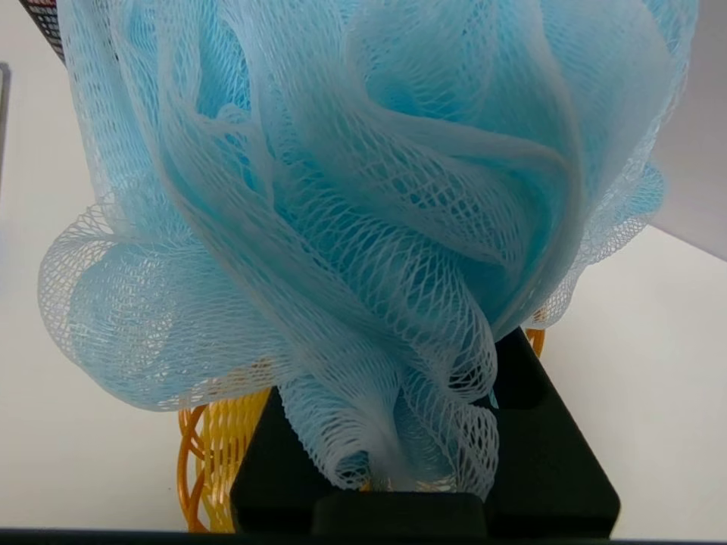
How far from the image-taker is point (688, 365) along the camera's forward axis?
239 mm

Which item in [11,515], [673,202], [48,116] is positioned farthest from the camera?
[48,116]

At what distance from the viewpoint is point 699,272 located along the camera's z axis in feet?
0.847

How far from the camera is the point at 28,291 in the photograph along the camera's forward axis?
0.789 ft

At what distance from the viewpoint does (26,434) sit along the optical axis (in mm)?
213

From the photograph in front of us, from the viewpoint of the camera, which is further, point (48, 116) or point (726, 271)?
point (48, 116)

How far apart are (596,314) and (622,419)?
5.1 centimetres

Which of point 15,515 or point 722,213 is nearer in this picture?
point 15,515

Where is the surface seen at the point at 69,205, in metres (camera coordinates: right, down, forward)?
(-0.159, -0.036, 0.261)

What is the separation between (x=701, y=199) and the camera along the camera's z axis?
0.794ft

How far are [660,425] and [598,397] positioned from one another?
0.030 metres

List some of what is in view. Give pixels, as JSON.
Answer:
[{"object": "light-blue pouf", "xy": [349, 188]}]

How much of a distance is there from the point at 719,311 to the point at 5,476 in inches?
13.54

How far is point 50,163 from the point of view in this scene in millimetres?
271

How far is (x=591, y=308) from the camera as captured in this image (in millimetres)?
249

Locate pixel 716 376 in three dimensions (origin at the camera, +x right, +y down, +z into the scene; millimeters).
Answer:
(169, 50, 237)

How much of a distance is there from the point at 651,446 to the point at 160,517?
0.715ft

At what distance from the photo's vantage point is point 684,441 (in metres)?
0.224
